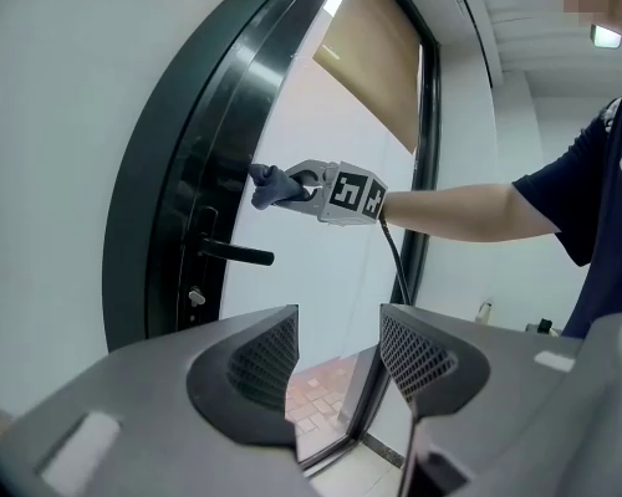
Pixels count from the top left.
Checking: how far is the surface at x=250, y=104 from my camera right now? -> 26.9 cm.
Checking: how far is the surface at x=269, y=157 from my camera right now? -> 34.1 cm.
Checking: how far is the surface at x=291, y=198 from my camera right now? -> 33.5 cm.
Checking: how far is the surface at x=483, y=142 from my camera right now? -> 53.6 cm.
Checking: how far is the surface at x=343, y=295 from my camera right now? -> 56.0 cm.
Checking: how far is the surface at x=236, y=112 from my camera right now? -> 25.7 cm.
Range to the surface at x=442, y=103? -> 63.9 cm.
